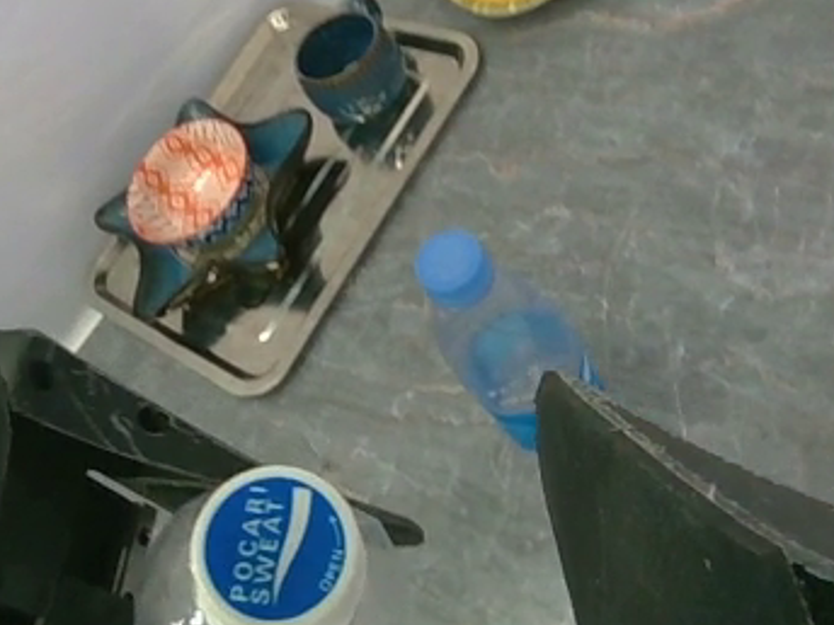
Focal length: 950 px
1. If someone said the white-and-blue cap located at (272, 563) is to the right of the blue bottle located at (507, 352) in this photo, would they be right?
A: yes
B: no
B
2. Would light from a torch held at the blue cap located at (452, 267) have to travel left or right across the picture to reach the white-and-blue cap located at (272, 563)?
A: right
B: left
B
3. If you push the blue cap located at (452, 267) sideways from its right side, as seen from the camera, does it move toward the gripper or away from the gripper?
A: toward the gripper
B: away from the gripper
A
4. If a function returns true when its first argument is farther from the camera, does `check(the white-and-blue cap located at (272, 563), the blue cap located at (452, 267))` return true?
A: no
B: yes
A
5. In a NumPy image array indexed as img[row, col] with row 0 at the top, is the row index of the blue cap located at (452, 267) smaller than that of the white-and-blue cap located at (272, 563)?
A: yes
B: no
A
